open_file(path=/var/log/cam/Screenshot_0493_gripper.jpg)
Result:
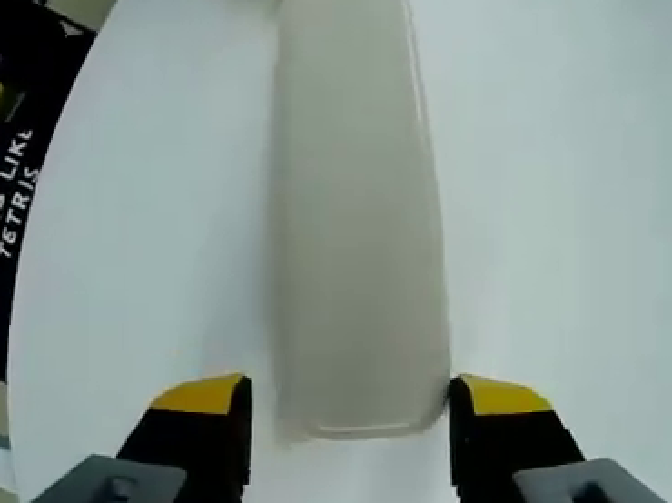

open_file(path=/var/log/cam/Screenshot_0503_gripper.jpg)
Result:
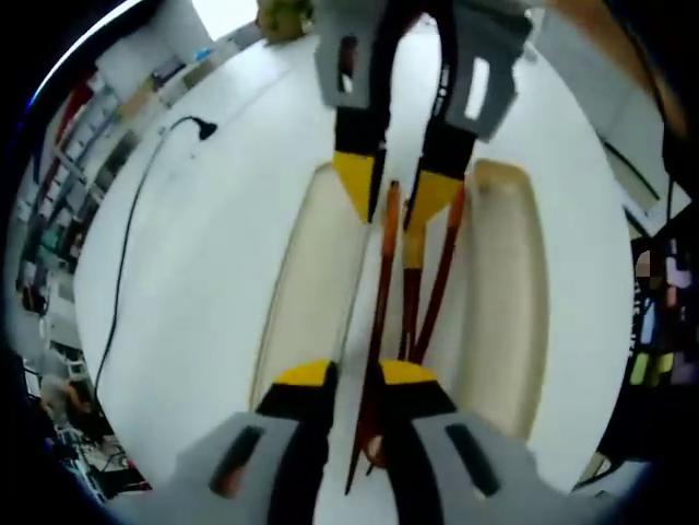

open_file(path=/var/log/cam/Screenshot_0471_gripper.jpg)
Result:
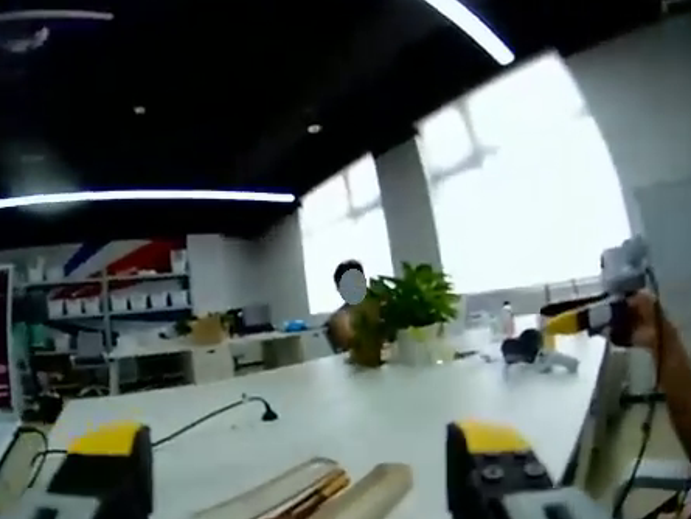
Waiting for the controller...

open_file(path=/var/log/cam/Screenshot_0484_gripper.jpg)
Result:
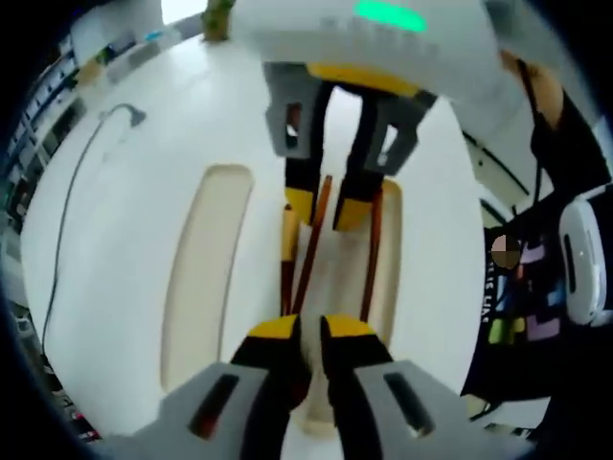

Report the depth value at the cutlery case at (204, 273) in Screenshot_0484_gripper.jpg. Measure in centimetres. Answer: about 15.1 cm
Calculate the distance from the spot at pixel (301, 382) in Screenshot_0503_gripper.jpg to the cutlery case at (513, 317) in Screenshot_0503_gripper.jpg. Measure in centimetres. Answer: about 13.0 cm
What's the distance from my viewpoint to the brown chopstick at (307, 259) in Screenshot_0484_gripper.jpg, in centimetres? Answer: about 16.4 cm
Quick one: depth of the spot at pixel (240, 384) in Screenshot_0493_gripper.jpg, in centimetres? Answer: about 10.5 cm
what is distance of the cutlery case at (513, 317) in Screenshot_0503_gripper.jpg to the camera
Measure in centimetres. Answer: about 11.9 cm
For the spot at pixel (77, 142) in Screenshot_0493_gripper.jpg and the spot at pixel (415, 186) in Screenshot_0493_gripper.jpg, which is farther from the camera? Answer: the spot at pixel (77, 142) in Screenshot_0493_gripper.jpg
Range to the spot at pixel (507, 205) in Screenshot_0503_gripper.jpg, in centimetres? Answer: about 14.7 cm
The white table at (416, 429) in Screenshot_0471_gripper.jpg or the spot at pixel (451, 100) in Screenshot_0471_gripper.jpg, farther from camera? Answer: the spot at pixel (451, 100) in Screenshot_0471_gripper.jpg
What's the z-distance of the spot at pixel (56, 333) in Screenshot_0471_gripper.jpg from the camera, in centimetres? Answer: about 320.8 cm
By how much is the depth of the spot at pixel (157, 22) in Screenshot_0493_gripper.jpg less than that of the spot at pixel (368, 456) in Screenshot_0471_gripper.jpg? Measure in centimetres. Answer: 27.5 cm
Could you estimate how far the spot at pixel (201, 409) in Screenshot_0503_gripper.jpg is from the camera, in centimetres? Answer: about 12.5 cm
